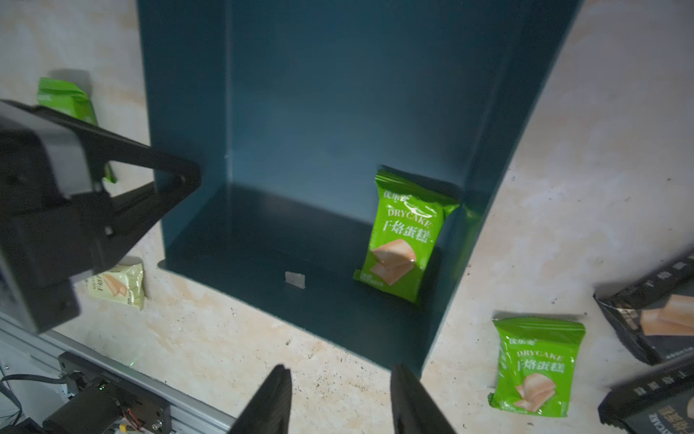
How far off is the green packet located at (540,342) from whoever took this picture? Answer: About 16.8 cm.
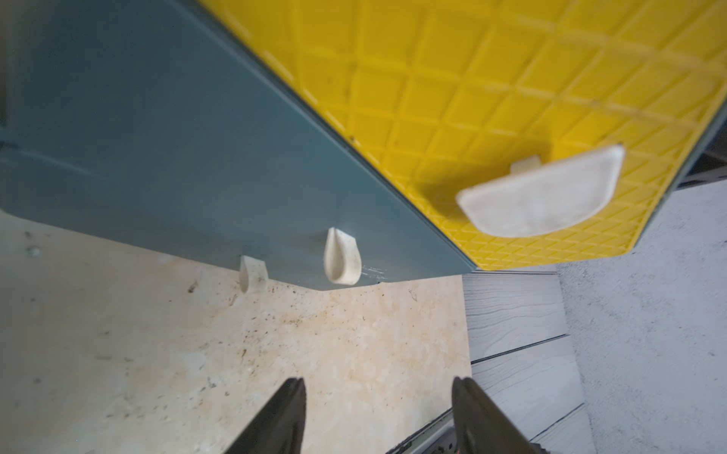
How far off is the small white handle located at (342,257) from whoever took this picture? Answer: About 11.0 cm.
